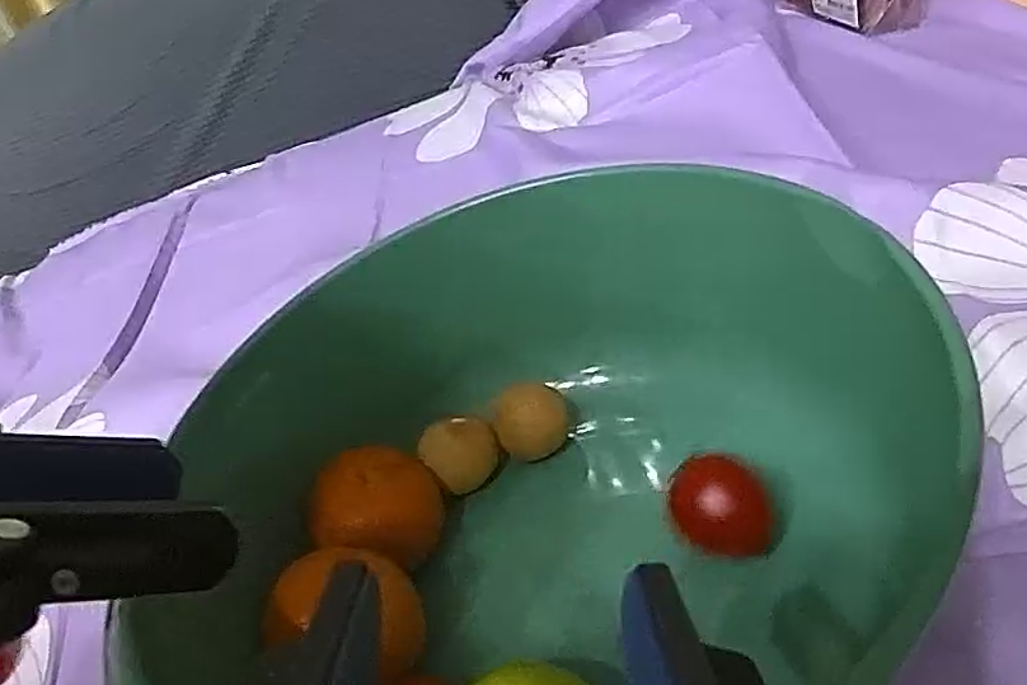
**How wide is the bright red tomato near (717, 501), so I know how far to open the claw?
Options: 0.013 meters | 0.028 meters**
0.028 meters

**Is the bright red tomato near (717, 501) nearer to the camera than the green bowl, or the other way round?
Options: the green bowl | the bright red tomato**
the bright red tomato

